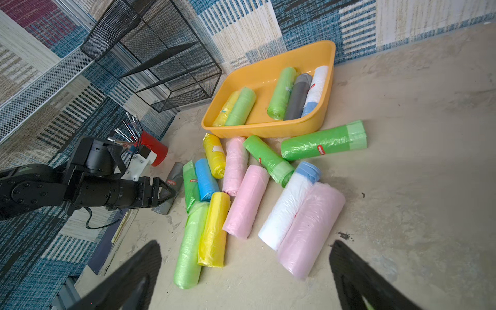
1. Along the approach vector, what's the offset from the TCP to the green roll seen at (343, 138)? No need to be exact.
Approximately 22cm.
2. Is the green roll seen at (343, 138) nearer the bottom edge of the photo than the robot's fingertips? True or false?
False.
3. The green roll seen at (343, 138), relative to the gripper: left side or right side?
Right.
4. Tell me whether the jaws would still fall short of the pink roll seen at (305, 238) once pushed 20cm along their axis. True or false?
False.
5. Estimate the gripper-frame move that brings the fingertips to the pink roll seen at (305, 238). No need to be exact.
9cm to the right, 12cm down and 11cm forward.
